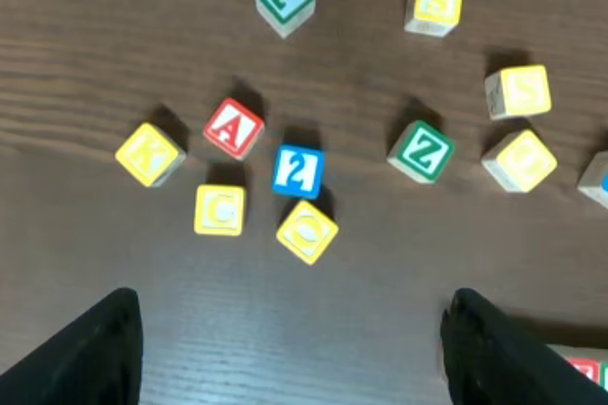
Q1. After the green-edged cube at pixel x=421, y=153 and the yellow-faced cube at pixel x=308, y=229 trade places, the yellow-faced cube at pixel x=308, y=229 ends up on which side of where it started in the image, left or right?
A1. Right.

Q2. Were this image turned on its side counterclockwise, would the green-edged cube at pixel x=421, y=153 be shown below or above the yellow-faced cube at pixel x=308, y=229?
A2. Above.

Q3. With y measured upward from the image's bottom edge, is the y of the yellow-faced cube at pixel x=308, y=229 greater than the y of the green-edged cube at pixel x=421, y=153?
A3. No.

